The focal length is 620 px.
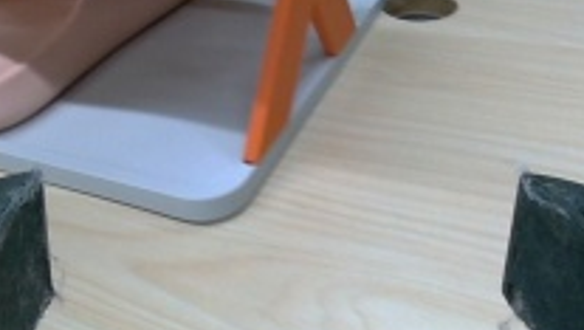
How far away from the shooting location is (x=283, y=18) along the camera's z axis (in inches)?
10.54

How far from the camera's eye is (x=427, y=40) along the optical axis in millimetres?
383

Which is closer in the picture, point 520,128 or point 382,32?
point 520,128

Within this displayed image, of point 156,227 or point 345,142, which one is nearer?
point 156,227

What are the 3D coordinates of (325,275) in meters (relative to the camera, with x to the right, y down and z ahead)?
(0.012, 0.042, 0.237)

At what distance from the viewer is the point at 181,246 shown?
0.823 ft

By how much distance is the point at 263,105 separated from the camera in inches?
10.52

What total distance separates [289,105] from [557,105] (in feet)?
0.449

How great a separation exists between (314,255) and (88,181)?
0.364 ft

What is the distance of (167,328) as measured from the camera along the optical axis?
219mm

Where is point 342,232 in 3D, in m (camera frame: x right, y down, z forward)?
(0.020, 0.028, 0.255)

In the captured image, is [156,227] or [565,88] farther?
[565,88]

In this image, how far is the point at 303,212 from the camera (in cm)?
26.5

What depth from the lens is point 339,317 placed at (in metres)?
0.221

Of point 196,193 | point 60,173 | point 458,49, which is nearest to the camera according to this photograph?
point 196,193

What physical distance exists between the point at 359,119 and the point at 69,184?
14.9 cm

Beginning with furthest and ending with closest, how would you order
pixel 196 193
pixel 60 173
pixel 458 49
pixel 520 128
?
pixel 458 49
pixel 520 128
pixel 60 173
pixel 196 193

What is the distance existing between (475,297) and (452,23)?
223 millimetres

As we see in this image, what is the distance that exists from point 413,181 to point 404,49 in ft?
0.407

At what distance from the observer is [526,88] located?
33.4 centimetres

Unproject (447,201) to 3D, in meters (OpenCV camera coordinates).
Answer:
(0.064, 0.015, 0.267)

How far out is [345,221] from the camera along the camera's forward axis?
0.260 meters

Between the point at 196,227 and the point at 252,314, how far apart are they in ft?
0.177
